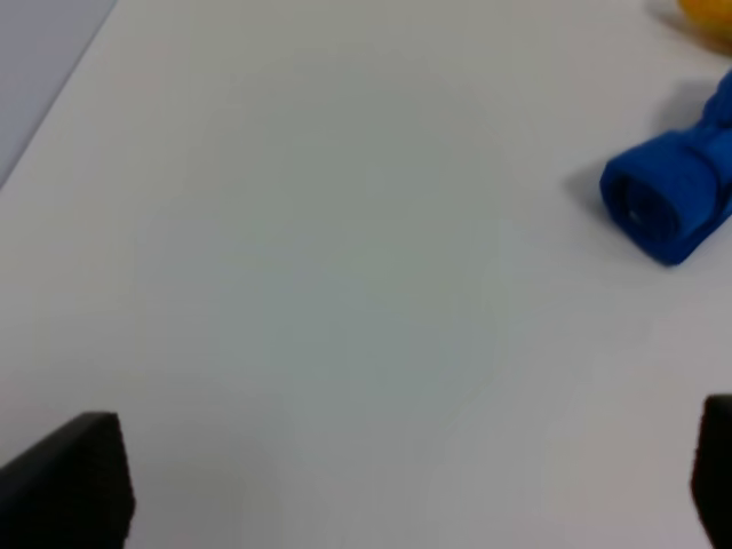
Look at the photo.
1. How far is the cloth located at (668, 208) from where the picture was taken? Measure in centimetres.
39.6 cm
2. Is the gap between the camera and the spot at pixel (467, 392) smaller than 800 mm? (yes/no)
yes
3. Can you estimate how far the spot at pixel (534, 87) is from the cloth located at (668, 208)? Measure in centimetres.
15.1 cm
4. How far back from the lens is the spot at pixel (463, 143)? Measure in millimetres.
467 mm
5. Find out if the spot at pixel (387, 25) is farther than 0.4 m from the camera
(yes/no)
yes
